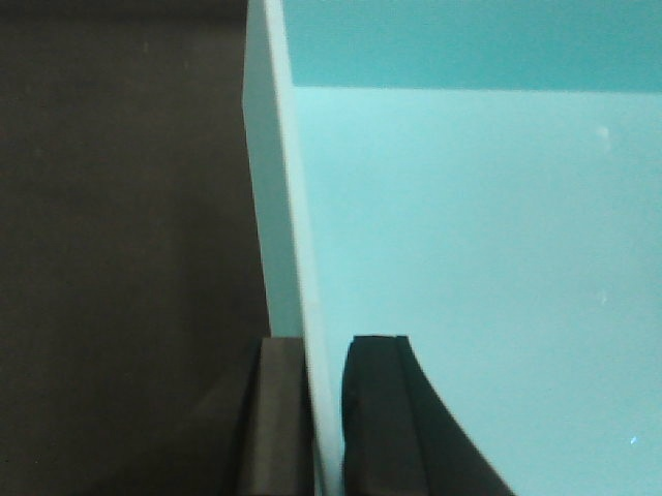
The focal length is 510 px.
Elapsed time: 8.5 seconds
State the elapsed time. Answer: 8.5 seconds
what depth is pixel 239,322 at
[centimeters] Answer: 52.4cm
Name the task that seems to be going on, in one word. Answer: Grasping
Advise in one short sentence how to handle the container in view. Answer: Grip its thin wall gently but firmly so it doesn't bend or slip.
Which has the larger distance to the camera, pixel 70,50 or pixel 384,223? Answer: pixel 70,50
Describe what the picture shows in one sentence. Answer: A close-up shows dark gripper fingers on either side of the wall of a light teal container, with a dark brown surface to the left.
